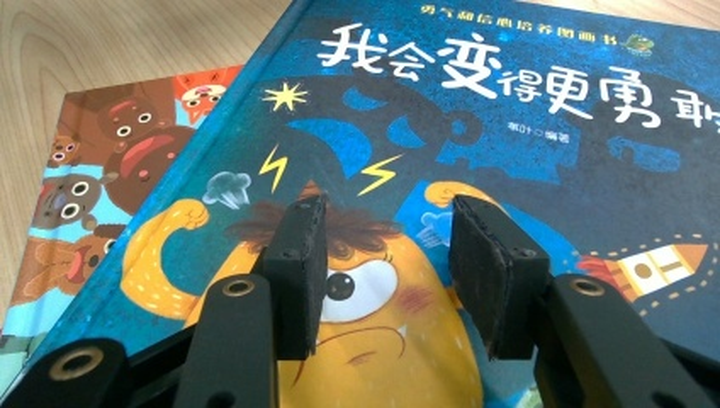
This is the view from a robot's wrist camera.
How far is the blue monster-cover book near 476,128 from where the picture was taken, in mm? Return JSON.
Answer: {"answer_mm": 139}
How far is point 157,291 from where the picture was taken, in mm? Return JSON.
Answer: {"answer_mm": 107}
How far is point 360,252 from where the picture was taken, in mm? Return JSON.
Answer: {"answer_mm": 113}
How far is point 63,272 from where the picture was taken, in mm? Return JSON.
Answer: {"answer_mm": 119}
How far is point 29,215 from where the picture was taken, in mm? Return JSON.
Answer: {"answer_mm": 155}
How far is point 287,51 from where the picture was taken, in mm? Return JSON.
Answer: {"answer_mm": 164}
